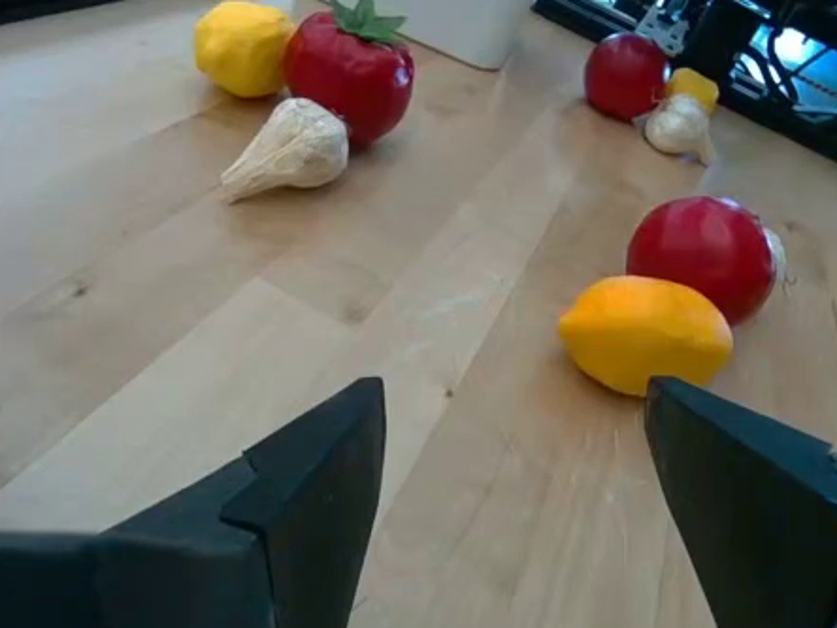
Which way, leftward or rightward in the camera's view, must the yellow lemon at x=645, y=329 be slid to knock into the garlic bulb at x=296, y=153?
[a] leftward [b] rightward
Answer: [a] leftward
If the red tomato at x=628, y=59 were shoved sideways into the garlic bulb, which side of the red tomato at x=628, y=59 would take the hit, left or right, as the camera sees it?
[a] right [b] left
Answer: [b] left
